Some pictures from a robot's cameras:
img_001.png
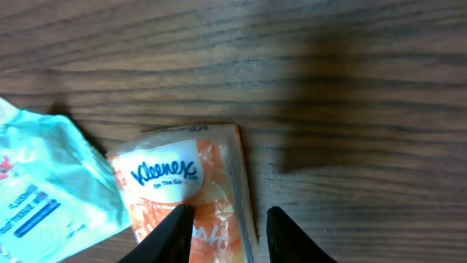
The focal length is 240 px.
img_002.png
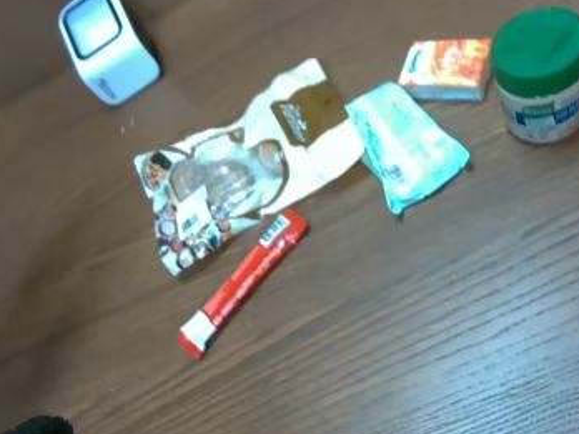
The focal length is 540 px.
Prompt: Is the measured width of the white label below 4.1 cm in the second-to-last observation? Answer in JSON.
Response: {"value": true}

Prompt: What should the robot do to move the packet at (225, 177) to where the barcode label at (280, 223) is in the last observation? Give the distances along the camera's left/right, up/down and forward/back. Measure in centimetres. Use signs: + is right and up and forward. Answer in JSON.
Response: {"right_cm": 5.8, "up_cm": -4.8, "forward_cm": -3.4}

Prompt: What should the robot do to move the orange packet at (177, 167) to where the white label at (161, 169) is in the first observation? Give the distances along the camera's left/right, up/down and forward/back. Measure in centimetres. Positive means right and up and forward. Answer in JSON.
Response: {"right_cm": -0.7, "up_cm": -0.1, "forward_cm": 0.1}

